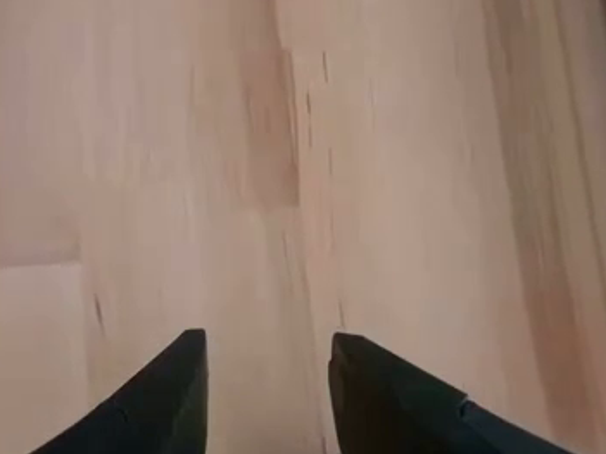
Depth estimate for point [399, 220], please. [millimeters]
roughly 263 mm
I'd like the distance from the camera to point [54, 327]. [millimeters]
roughly 196 mm
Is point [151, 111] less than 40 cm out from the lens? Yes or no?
yes
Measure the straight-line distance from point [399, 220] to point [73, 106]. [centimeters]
roughly 14.9 cm
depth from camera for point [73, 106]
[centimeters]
roughly 21.4 cm
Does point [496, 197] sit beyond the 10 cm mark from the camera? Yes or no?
yes
